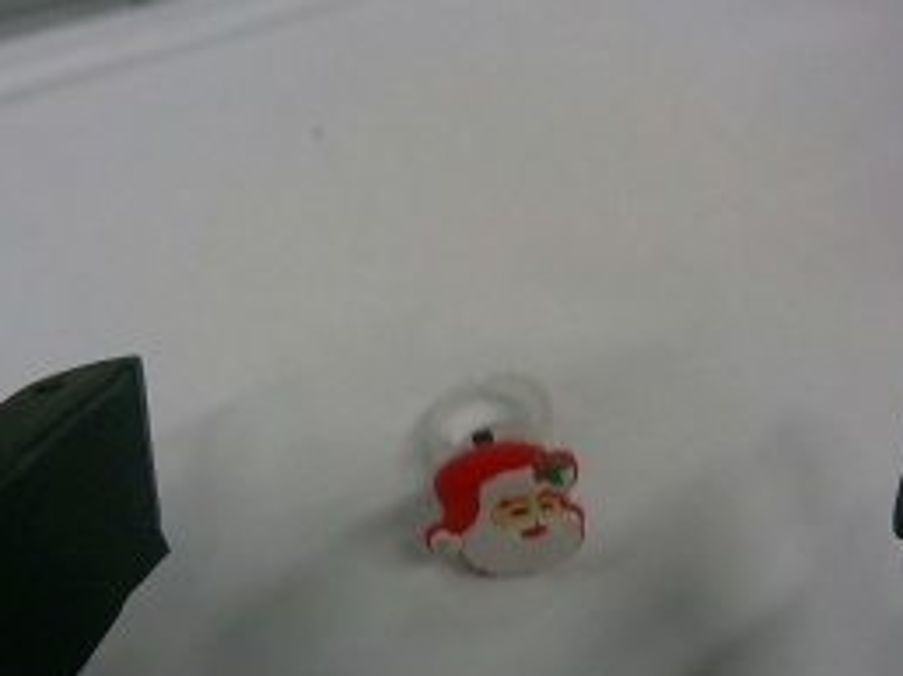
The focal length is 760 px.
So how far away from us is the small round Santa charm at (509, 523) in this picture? approx. 108 mm
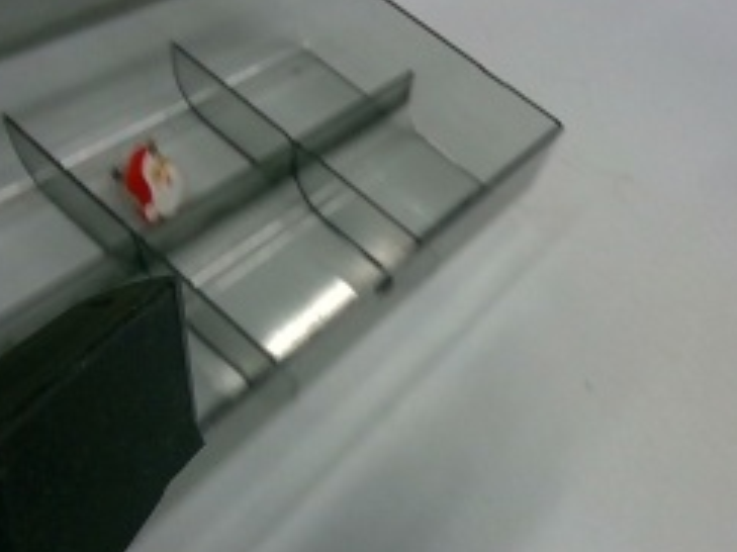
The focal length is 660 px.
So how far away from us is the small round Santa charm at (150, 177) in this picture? approx. 197 mm
